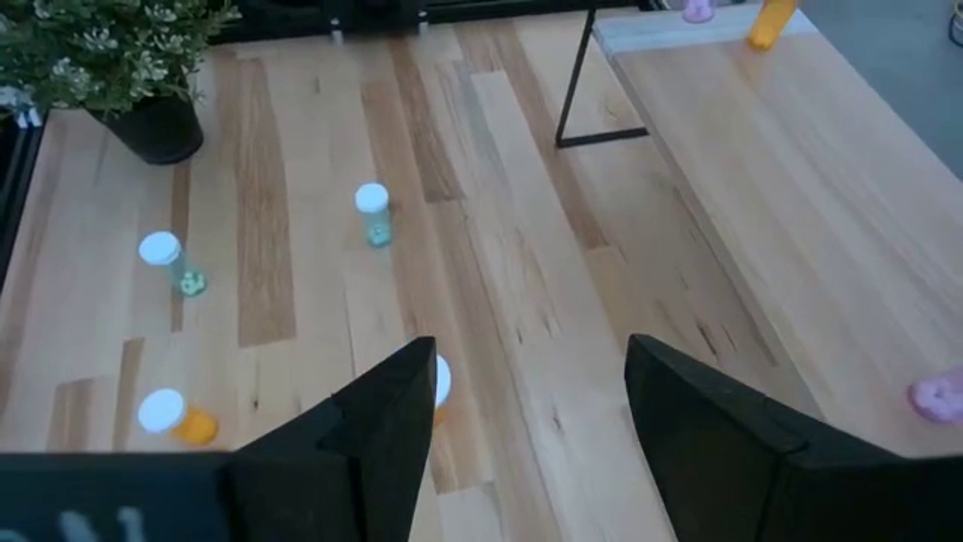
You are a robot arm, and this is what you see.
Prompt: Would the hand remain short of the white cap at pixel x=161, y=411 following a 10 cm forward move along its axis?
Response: yes

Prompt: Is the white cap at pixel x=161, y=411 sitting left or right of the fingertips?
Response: left

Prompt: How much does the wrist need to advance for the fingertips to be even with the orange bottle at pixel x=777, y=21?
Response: approx. 33.7 cm

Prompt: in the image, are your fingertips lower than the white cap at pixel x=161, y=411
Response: no

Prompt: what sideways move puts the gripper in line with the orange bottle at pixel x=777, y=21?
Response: right by 22.0 cm

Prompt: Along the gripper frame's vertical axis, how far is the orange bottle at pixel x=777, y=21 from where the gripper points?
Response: up by 11.1 cm

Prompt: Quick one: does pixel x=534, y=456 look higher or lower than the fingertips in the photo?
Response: lower

